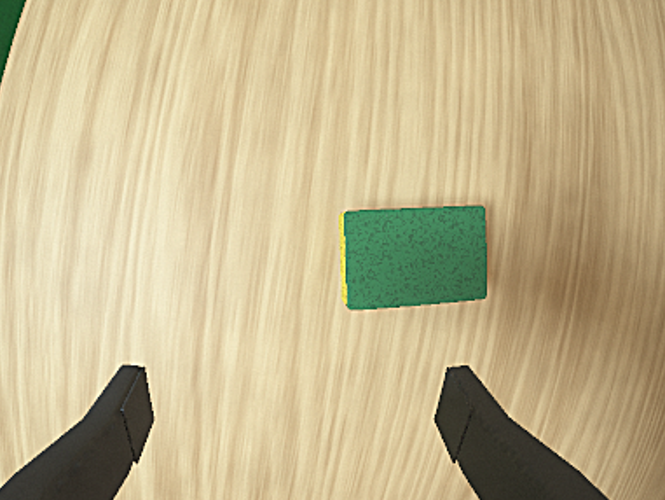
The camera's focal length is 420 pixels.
- So how far away from us is the sponge at (412, 256) in this picture?
- approx. 10.7 inches
- So how far away from us is the spot at pixel (527, 336) in this picture?
- approx. 12.6 inches
- So how far away from us is the spot at pixel (226, 257) in this picture?
- approx. 11.5 inches
- So how far away from us is the spot at pixel (133, 208) in this picture?
- approx. 11.2 inches
- So how far away from us is the spot at pixel (381, 399) in this picture?
- approx. 12.2 inches
- So how far away from us is the spot at pixel (393, 233) in this picture?
- approx. 10.6 inches
